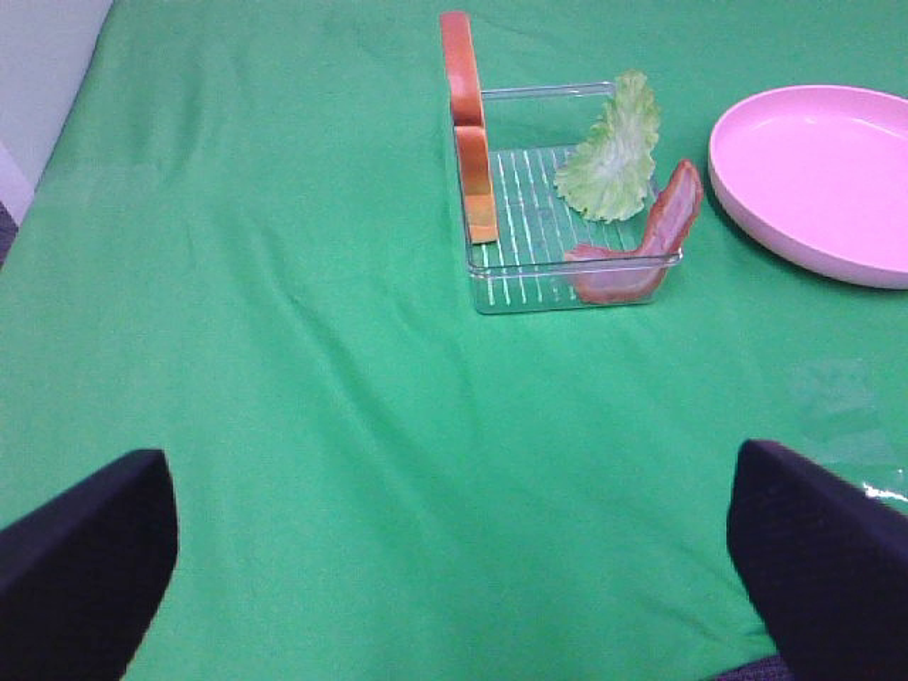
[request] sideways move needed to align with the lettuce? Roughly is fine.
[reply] right: 0.12 m
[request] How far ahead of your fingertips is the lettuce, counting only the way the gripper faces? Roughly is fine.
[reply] 0.42 m
